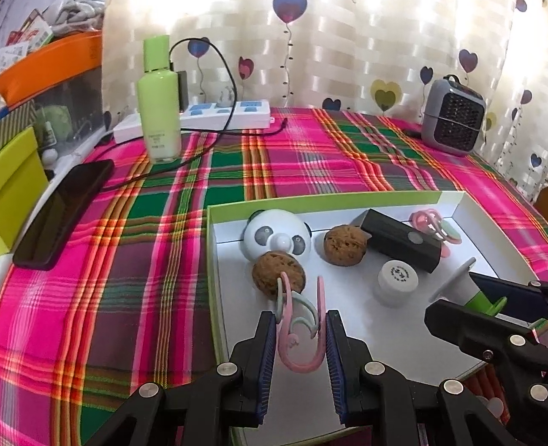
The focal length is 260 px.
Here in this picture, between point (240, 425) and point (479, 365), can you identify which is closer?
point (240, 425)

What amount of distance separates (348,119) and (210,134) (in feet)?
0.84

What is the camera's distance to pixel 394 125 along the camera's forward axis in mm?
454

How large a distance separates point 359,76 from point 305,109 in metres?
0.15

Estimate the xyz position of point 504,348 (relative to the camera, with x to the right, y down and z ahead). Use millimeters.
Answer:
(85, 44, 59)

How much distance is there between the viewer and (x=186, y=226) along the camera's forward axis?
206mm

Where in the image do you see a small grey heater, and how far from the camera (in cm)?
(451, 115), 33.5 cm

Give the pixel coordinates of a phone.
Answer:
(62, 214)

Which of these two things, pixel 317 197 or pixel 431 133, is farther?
pixel 431 133

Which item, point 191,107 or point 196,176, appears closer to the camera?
point 196,176

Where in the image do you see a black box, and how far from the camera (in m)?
(403, 240), 0.168 m

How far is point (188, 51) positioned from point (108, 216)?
0.40 meters

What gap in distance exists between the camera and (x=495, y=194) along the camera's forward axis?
0.29 meters

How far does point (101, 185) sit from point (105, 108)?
0.28m

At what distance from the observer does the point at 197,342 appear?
133 millimetres

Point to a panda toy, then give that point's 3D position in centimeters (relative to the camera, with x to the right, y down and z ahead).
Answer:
(277, 240), at (0.2, 1.1, 16.3)

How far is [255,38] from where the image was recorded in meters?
0.41

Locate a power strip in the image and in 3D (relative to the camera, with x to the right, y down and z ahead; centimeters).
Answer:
(214, 117), at (-8.8, -15.4, 35.1)

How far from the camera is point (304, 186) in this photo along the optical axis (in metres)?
0.25

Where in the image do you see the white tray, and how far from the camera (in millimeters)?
(406, 342), 133 millimeters

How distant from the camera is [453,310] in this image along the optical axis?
0.09m

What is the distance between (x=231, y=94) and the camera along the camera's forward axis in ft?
1.56

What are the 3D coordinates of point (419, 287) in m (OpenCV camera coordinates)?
(0.106, 0.045, 0.164)
